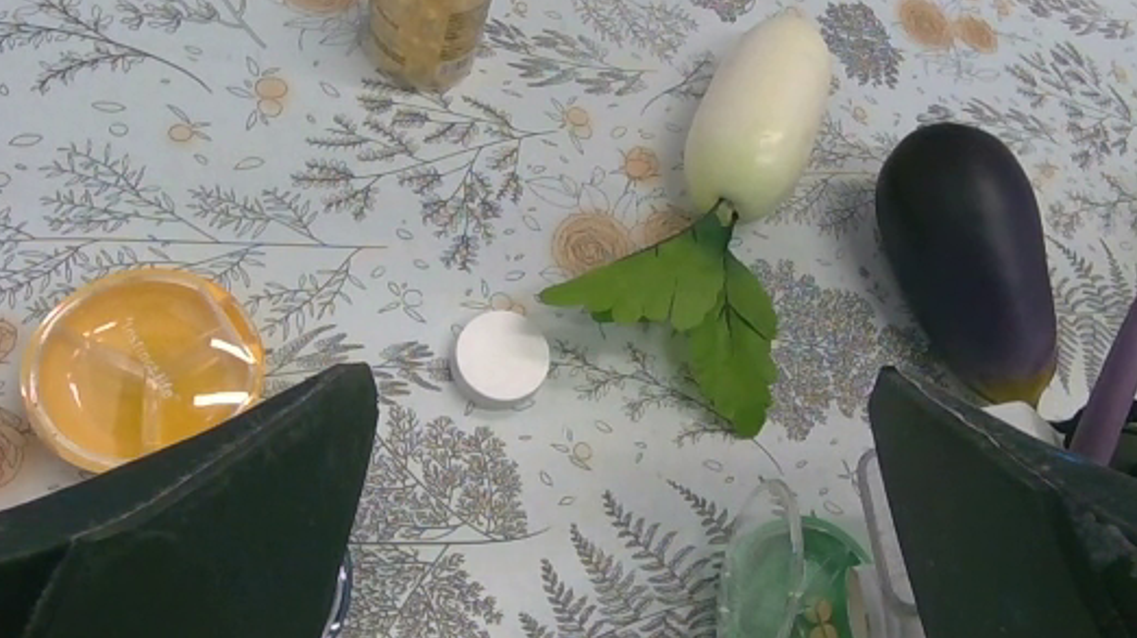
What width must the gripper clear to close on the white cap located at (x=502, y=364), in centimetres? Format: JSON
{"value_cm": 3.9}

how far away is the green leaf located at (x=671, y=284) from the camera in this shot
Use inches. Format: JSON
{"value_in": 14.0}

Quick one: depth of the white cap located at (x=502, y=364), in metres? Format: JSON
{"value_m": 0.343}

